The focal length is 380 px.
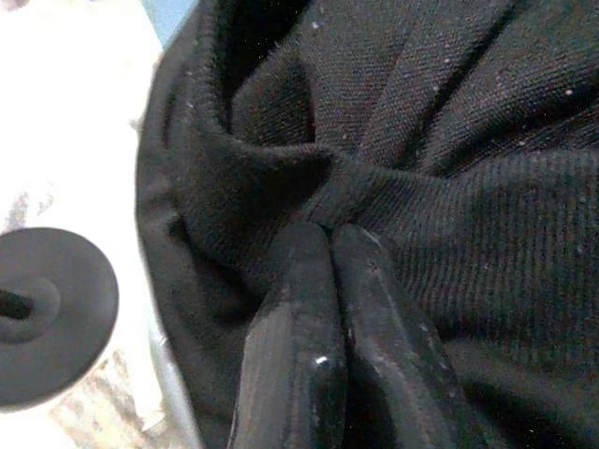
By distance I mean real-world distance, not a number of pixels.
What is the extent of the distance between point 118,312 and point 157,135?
639mm

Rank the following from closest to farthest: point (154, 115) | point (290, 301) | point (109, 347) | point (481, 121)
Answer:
1. point (290, 301)
2. point (481, 121)
3. point (154, 115)
4. point (109, 347)

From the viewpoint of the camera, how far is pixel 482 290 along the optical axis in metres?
0.083

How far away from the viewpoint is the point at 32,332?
631 mm

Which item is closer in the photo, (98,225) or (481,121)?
(481,121)

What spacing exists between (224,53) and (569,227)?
3.48 inches

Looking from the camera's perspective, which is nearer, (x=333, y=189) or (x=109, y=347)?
(x=333, y=189)

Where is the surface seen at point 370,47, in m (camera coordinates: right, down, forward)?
(0.016, -0.043, 0.093)

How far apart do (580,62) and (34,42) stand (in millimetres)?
1055

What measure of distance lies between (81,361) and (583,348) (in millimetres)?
715

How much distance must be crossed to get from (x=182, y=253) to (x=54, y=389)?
666mm

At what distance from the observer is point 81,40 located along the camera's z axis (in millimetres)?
839

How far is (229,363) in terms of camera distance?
101 mm

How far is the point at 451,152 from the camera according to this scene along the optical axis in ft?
0.296

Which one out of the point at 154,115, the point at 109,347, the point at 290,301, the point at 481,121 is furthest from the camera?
the point at 109,347

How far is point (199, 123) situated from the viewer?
0.297ft

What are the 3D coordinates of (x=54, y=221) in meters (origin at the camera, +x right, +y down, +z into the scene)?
(-0.468, -0.005, 0.716)

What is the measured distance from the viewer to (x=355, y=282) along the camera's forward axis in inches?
2.67

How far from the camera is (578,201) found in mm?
75

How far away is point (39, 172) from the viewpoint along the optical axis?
74.4 cm

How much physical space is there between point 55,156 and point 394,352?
877 mm

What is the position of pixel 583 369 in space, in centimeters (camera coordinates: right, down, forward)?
(6.6, 3.4, 8.9)
